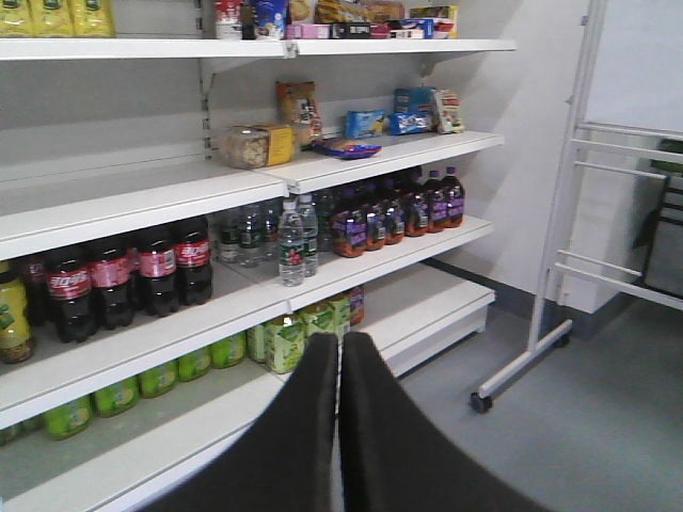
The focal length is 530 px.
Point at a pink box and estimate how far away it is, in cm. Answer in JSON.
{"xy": [310, 31], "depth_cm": 123.5}
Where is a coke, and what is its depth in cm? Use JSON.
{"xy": [67, 276], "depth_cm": 104.7}
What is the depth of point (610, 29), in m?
1.308
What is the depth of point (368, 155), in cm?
140.6
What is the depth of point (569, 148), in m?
1.445
